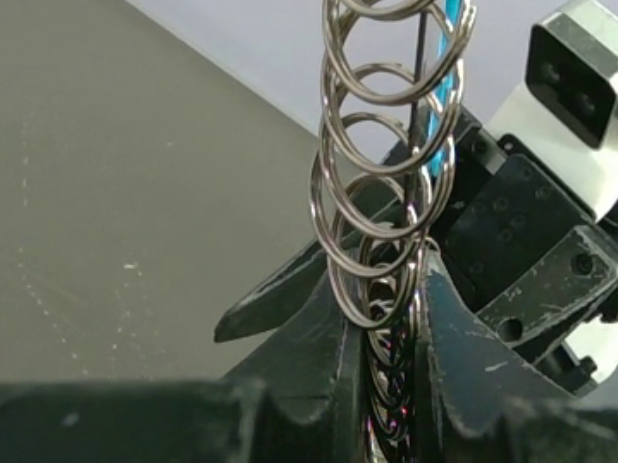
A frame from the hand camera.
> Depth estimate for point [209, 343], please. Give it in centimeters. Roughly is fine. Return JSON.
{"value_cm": 60}
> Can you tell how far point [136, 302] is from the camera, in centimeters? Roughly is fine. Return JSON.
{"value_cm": 60}
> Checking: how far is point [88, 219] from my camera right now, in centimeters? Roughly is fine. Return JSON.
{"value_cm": 64}
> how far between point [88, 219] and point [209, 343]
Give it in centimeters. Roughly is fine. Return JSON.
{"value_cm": 16}
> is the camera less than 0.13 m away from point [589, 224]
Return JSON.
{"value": false}
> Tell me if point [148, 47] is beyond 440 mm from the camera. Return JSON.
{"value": true}
